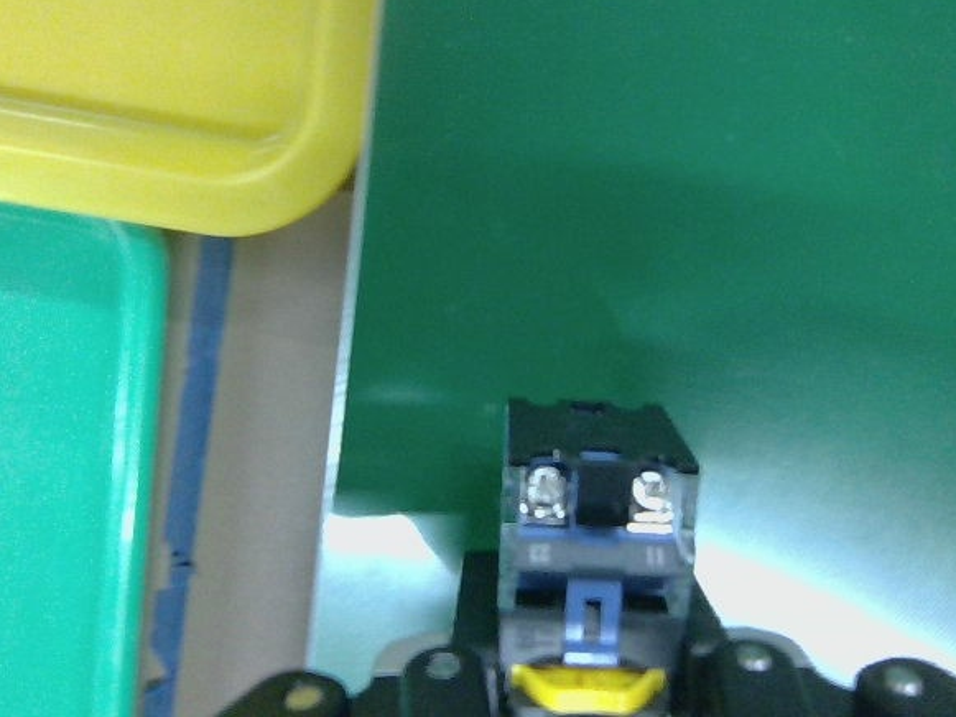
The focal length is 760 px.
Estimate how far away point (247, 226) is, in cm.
18.6
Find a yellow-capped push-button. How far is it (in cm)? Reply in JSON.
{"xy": [566, 691], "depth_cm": 10.8}
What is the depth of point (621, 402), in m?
0.158
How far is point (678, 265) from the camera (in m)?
0.154
